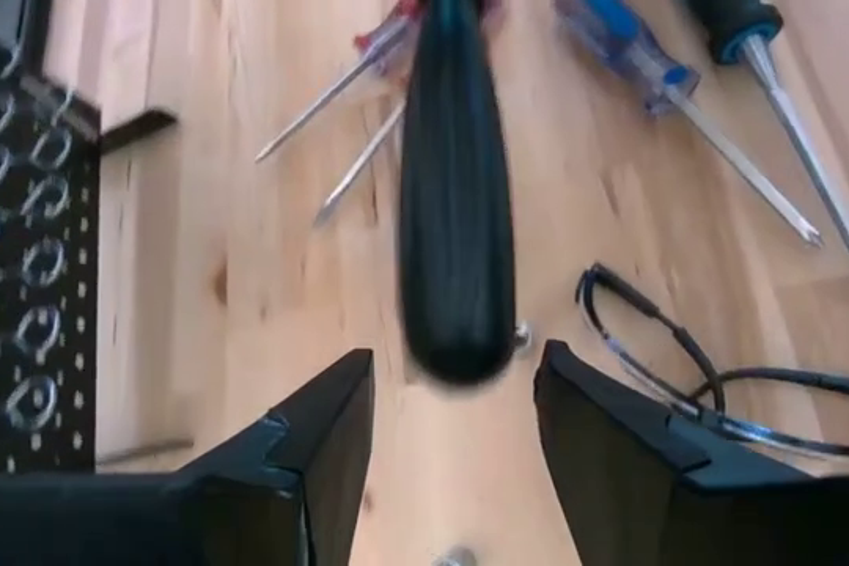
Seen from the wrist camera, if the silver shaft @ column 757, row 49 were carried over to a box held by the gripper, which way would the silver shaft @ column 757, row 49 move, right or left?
left
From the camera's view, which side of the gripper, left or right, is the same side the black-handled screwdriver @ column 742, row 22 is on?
right
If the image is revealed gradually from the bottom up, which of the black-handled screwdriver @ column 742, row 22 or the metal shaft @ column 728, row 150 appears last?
the black-handled screwdriver
